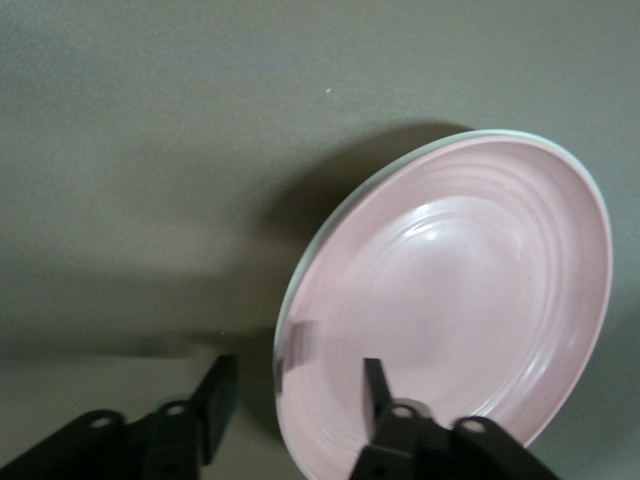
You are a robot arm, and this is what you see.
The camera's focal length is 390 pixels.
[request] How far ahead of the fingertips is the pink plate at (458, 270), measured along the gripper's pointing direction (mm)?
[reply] Around 31 mm to go.
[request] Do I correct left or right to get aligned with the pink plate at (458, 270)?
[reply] I'm going with right.
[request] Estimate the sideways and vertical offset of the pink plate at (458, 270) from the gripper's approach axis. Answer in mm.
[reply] Move the gripper 77 mm to the right and 47 mm up.
